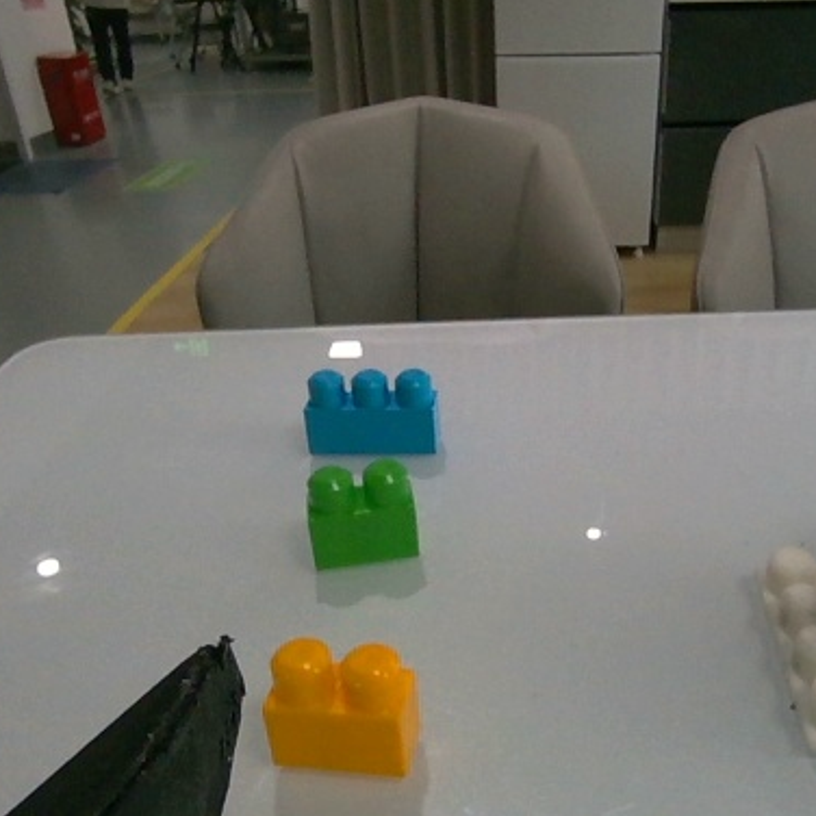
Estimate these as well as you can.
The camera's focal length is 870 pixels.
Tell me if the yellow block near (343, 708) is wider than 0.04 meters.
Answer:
yes
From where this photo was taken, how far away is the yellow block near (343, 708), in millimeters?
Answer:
381
